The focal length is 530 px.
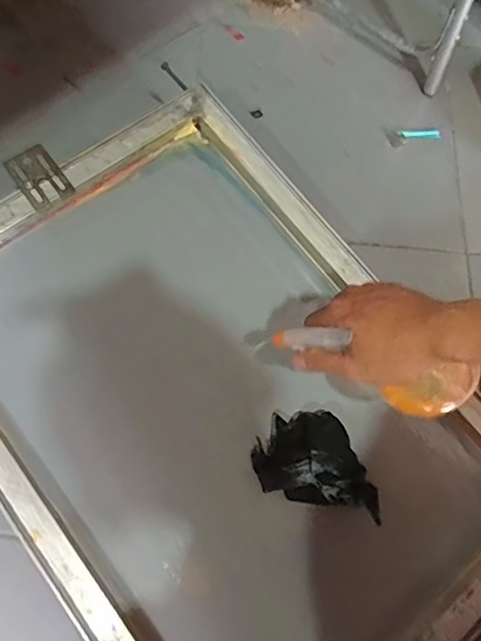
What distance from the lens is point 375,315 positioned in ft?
1.390

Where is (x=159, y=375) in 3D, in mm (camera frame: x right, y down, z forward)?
(-95, 65, 623)

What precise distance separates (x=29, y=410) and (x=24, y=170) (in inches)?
10.91

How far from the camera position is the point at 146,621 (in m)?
0.527

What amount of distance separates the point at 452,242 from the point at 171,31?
0.551 metres

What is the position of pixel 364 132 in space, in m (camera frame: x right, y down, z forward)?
(0.187, -0.284, 0.799)

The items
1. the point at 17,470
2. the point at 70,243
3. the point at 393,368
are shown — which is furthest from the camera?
the point at 70,243

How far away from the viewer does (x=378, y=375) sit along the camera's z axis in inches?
16.38

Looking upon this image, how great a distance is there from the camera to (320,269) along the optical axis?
65.0 cm

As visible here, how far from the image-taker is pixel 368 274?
0.634 metres

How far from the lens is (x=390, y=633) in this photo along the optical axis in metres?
0.545

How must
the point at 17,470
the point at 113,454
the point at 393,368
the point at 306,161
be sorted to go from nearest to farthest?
1. the point at 393,368
2. the point at 17,470
3. the point at 113,454
4. the point at 306,161

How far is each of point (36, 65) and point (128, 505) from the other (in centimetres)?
65.9

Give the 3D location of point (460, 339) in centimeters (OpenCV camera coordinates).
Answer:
(15.6, 1.3, 38.5)

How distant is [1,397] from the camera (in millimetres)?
571

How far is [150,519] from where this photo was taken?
1.863ft

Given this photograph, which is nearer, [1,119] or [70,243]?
[70,243]

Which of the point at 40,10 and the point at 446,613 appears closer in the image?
the point at 446,613

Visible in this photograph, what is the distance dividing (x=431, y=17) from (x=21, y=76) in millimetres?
673

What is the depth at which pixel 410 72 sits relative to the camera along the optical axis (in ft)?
2.804

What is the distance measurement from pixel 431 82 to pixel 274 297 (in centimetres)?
46.3

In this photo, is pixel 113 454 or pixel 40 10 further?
pixel 40 10

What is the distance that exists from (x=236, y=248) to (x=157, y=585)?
14.82 inches
